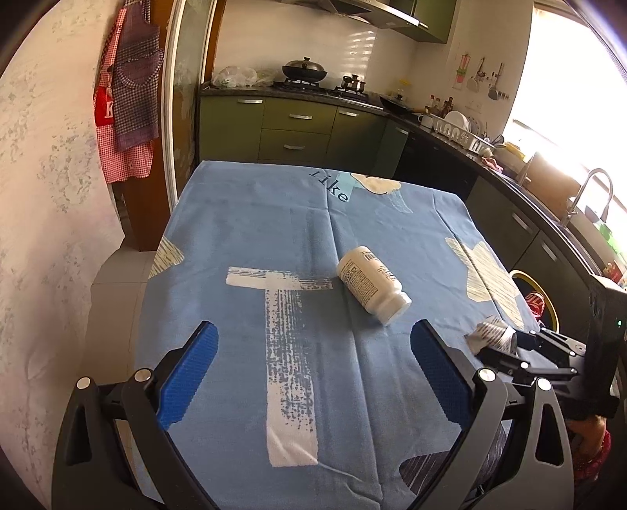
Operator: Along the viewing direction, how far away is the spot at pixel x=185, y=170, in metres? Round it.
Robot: 1.09 m
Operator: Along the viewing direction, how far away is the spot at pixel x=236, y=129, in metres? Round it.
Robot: 1.29 m
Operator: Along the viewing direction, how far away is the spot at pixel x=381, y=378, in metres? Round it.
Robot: 0.20 m
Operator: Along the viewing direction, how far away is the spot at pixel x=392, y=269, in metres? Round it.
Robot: 0.32 m
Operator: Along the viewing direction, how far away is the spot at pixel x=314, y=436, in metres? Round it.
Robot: 0.15 m
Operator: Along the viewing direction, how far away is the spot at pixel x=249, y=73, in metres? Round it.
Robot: 1.29 m
